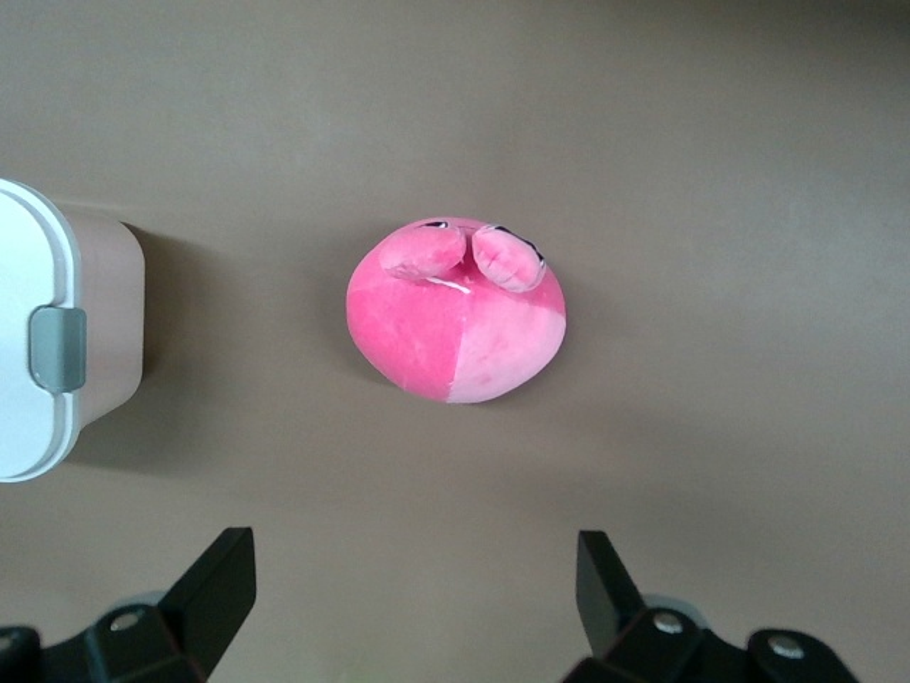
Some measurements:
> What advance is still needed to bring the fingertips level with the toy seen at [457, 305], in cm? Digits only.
25.0
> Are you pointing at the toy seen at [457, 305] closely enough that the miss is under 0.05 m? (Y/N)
N
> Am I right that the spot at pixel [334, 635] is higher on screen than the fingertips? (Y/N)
N
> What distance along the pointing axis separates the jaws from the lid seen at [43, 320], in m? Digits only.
0.214
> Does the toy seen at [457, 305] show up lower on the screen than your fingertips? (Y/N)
N
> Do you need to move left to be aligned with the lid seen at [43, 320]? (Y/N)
Y
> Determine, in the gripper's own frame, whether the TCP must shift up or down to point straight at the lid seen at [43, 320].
up
